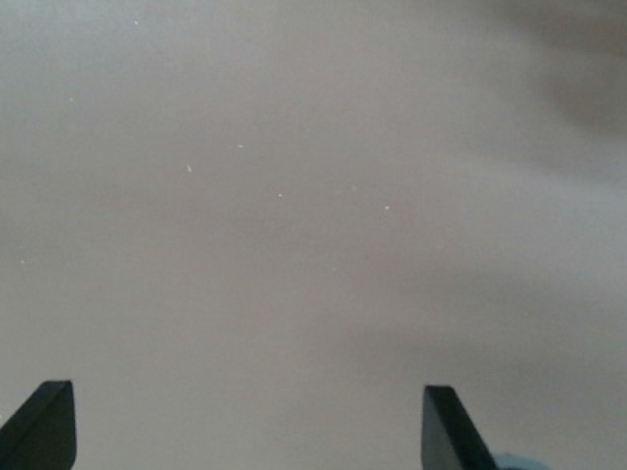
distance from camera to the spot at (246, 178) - 565 mm
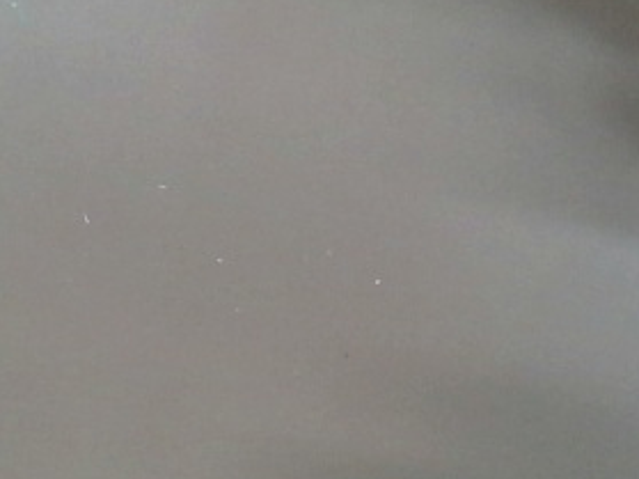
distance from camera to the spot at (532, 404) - 604 mm
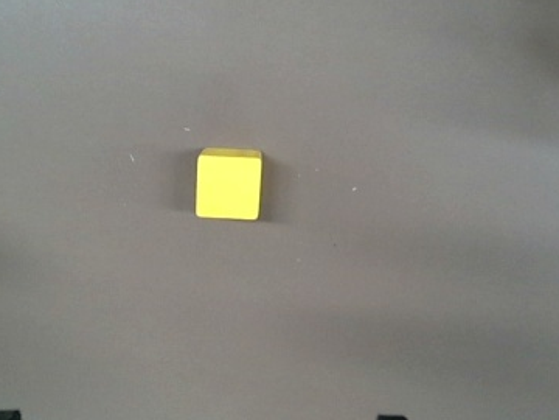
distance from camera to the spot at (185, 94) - 502 mm
